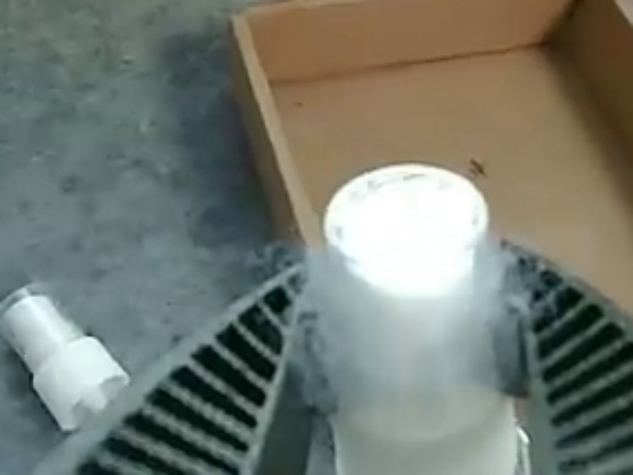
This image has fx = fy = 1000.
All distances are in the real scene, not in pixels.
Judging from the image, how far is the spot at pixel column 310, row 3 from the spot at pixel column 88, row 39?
approximately 7.9 cm
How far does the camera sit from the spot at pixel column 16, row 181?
approximately 32.6 cm
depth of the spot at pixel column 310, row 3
approximately 34.6 cm
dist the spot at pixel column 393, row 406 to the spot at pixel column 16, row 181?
approximately 23.1 cm
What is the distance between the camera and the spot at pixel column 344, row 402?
approximately 12.5 cm
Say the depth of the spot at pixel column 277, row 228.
approximately 32.4 cm
